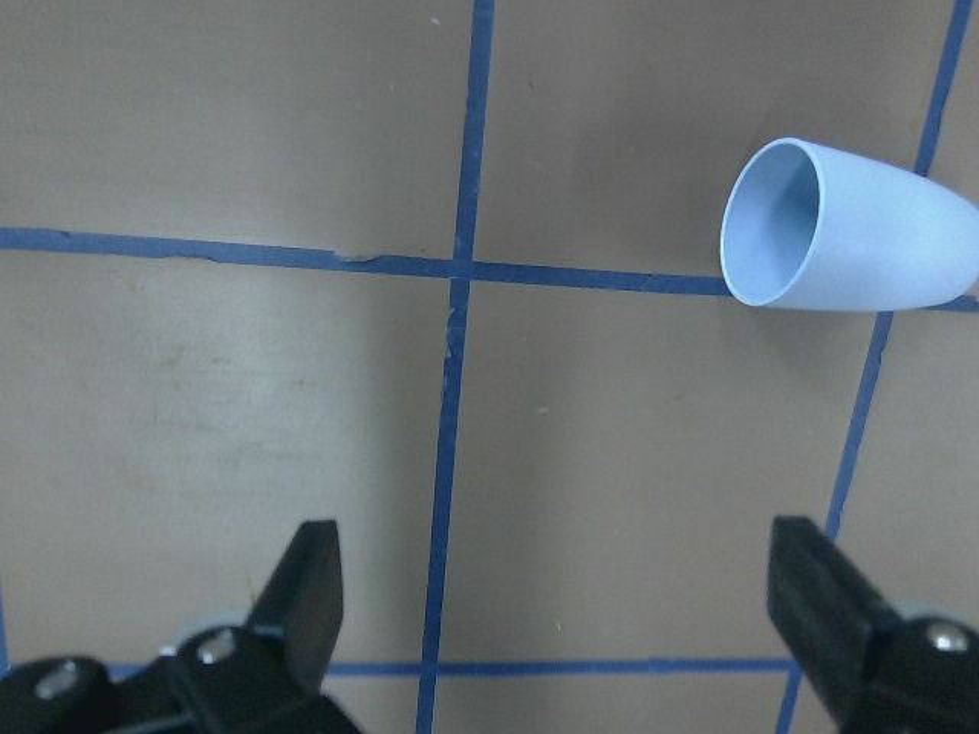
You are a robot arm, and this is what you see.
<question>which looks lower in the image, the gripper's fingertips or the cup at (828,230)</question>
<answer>The gripper's fingertips.</answer>
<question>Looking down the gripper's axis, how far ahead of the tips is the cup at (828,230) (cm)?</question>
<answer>Roughly 16.4 centimeters.</answer>
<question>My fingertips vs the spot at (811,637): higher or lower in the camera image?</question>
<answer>Higher.</answer>
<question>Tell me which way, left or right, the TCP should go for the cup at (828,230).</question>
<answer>Right.</answer>
